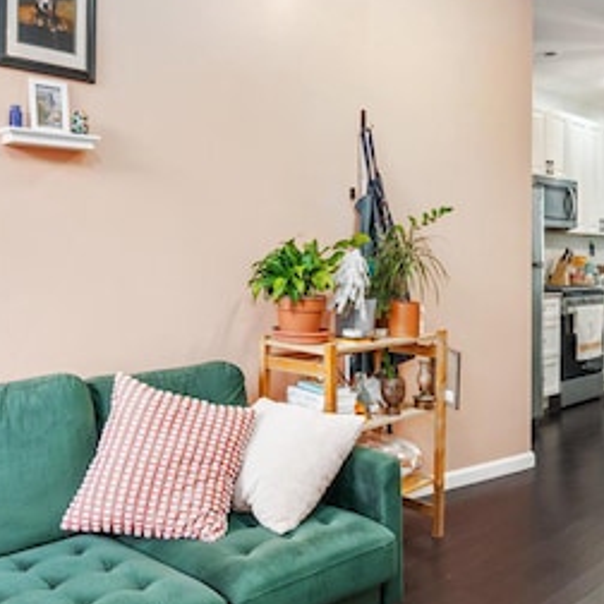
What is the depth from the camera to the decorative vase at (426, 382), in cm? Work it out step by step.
Edges: (425, 360), (425, 409)
Real span parallel to the image plane ≈ 21.7 cm
Span in pixels = 409 - 360 = 49 px
Focal length ≈ 680 px
Depth = focal length * real span / span in pixels = 680 * 21.7 / 49 = 301.1 cm
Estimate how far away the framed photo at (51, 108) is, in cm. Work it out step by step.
Edges: (48, 78), (49, 131)
Real span parallel to the image plane ≈ 17.9 cm
Span in pixels = sqrt((49 - 48)^2 + (131 - 78)^2) = 53 px
Depth = focal length * real span / span in pixels = 680 * 17.9 / 53 = 229.7 cm
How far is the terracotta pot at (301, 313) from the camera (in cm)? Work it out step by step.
Edges: (276, 314), (326, 314)
Real span parallel to the image plane ≈ 19.2 cm
Span in pixels = 326 - 276 = 50 px
Depth = focal length * real span / span in pixels = 680 * 19.2 / 50 = 261.1 cm
